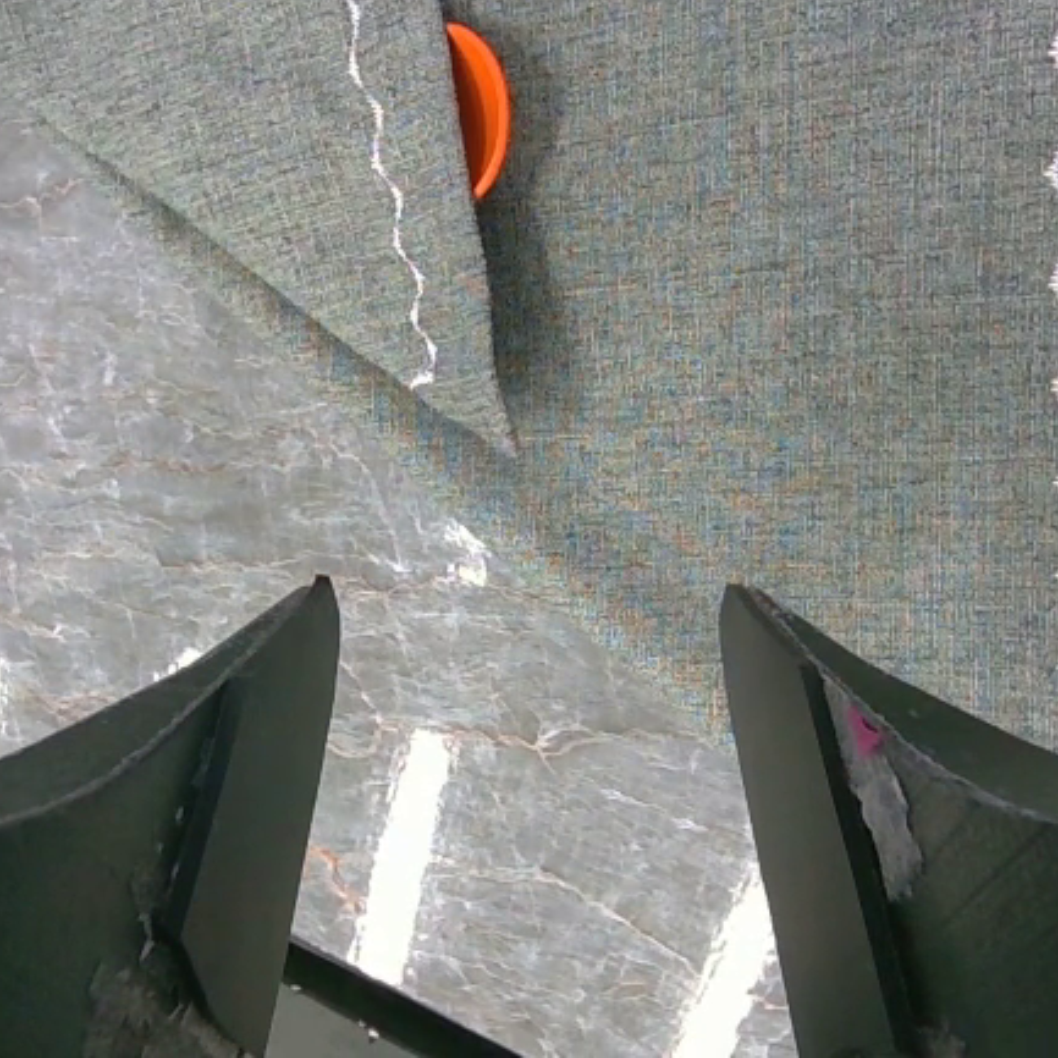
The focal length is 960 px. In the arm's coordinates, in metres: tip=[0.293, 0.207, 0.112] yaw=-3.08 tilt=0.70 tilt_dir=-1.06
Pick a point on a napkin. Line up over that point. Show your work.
Napkin: pixel (814, 301)
Going straight down, the gripper lands at: (668, 461)
Gap right in the image ≈ 0.034 m
Gap up in the image ≈ 0.040 m
Image right, in the arm's axes = (cos(yaw), sin(yaw)) = (cos(-3.08), sin(-3.08)) = (-0.998, -0.062)
Image up, in the arm's axes = (-sin(yaw), cos(yaw)) = (0.062, -0.998)
Move = gap right × image right + gap up × image up = 0.034 × (-0.998, -0.062) + 0.040 × (0.062, -0.998) = (-0.031, -0.042) m
New position = tip + move = (0.293, 0.207) + (-0.031, -0.042) = (0.262, 0.165) m
Length of the move = √((-0.031)² + (-0.042)²) = 0.052 m
Lined up before the move (within 0.02 m)? 0.052 ≥ 0.02, so no
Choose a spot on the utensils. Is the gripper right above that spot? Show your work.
Utensils: pixel (477, 106)
Going straight down, the gripper lands at: (668, 461)
Gap right in the image ≈ -0.042 m
Gap up in the image ≈ 0.085 m
Image right, in the arm's axes = (cos(yaw), sin(yaw)) = (cos(-3.08), sin(-3.08)) = (-0.998, -0.062)
Image up, in the arm's axes = (-sin(yaw), cos(yaw)) = (0.062, -0.998)
Move = gap right × image right + gap up × image up = -0.042 × (-0.998, -0.062) + 0.085 × (0.062, -0.998) = (0.047, -0.082) m
New position = tip + move = (0.293, 0.207) + (0.047, -0.082) = (0.340, 0.125) m
Length of the move = √(0.047² + (-0.082)²) = 0.095 m
Lined up (within 0.02 m)? 0.095 ≥ 0.02, so no
